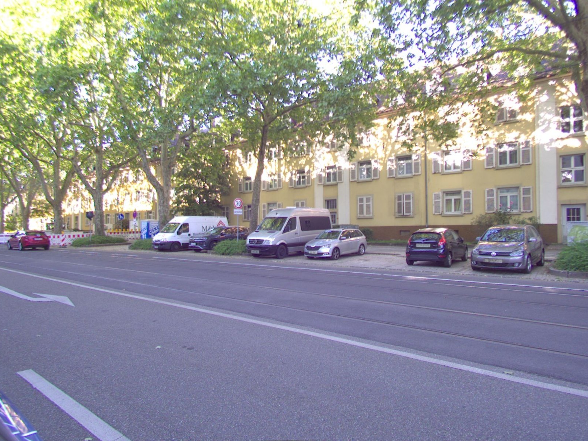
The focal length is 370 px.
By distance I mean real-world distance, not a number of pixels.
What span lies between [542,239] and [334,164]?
19774 mm

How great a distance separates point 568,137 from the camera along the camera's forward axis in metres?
21.9

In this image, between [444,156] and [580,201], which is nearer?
[580,201]

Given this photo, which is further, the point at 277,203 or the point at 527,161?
the point at 277,203

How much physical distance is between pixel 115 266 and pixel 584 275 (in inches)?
626

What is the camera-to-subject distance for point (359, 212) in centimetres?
3055

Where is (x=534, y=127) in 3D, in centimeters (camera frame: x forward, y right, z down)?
(2313, 1506, -566)

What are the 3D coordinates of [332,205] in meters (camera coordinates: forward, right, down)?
(33.81, 3.58, -1.37)

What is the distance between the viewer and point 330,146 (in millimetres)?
32310

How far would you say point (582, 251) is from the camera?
39.1 ft

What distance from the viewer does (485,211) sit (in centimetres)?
2473

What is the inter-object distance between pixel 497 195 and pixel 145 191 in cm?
4274

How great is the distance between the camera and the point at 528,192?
76.1 feet

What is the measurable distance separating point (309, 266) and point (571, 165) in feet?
78.3

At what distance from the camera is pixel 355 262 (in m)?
17.1

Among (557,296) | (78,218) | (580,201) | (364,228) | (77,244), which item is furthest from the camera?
(78,218)

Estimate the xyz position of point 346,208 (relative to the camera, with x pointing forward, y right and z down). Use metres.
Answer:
(31.26, 4.41, -1.00)

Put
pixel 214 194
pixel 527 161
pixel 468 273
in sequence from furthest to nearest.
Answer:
pixel 214 194 → pixel 527 161 → pixel 468 273

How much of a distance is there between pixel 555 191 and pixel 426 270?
1445 centimetres

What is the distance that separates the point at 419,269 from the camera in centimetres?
1409

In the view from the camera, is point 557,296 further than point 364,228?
No

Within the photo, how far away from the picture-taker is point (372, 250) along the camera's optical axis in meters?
22.4

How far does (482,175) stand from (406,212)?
5.71m
